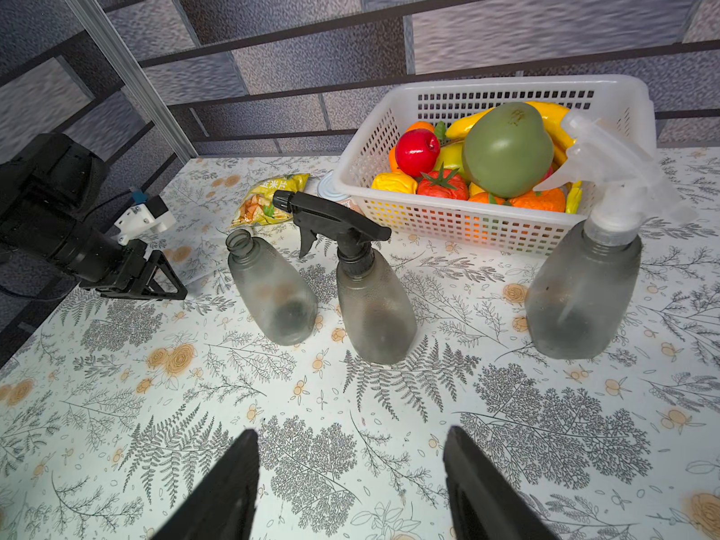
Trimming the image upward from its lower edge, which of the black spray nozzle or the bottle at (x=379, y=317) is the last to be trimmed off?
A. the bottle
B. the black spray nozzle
B.

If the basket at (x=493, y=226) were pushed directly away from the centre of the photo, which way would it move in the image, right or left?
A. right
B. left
A.

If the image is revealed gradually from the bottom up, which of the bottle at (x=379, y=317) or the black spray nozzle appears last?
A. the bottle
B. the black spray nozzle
B.

